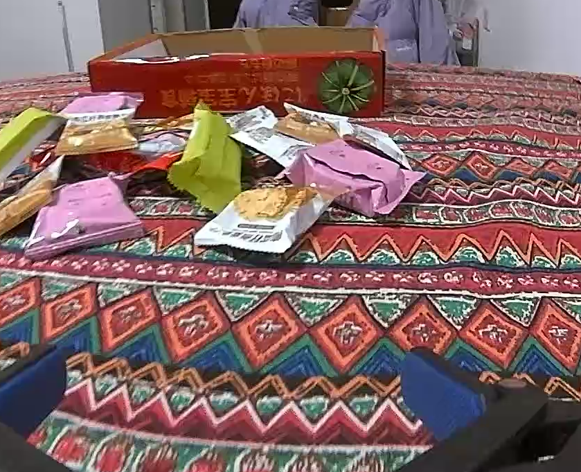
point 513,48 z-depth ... 59.9 in
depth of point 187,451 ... 6.8 in
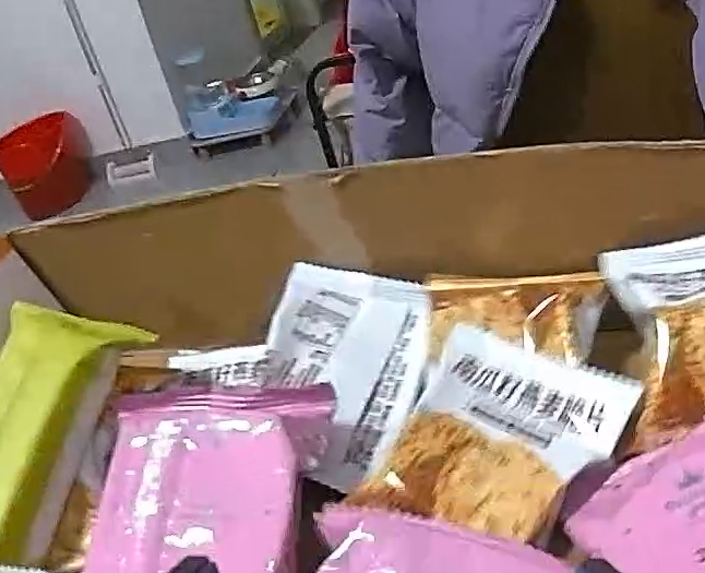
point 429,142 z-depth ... 43.4 in
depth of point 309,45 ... 142.9 in
